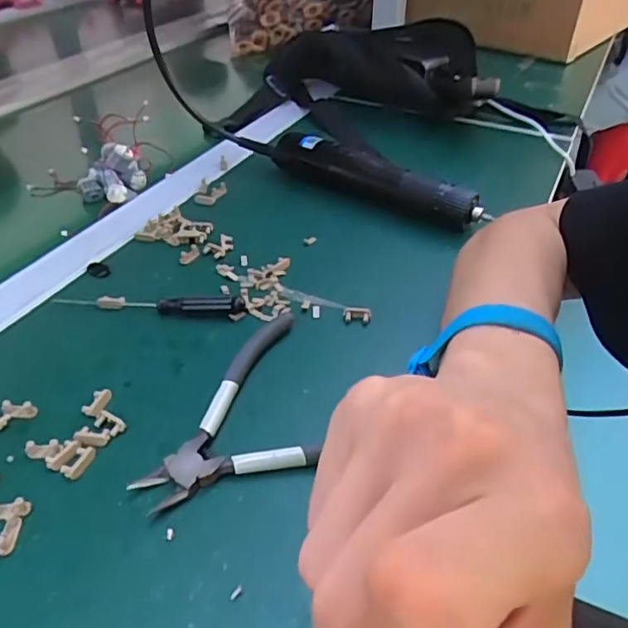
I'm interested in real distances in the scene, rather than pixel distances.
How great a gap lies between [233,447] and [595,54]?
86.8 cm

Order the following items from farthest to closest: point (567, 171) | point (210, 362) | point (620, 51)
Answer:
point (620, 51), point (567, 171), point (210, 362)

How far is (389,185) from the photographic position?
48.6 centimetres

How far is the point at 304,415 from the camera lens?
1.097ft

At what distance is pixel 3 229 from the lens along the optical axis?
1351 mm

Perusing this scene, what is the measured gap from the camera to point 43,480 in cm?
29.4

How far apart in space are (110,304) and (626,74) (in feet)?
4.22

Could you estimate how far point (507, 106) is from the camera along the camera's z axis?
2.007ft

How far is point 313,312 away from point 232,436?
0.393 ft

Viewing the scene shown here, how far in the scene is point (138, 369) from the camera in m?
0.35

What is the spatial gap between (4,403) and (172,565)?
0.470 feet

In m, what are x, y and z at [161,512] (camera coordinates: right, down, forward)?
(-0.076, 0.098, 0.279)

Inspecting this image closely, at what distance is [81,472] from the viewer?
0.30m

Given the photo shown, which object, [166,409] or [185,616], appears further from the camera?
[166,409]

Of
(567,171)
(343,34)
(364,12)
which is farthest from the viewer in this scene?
(364,12)

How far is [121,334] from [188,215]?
0.17 metres

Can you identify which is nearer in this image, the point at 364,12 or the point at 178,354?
the point at 178,354

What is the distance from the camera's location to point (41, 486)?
0.29 meters

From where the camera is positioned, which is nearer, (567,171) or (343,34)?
(567,171)

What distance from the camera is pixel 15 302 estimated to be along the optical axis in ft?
1.31

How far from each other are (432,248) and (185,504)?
0.956ft

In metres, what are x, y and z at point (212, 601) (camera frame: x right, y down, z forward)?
(-0.045, 0.127, 0.250)

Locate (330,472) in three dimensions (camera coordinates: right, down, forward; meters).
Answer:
(0.005, 0.042, 0.150)
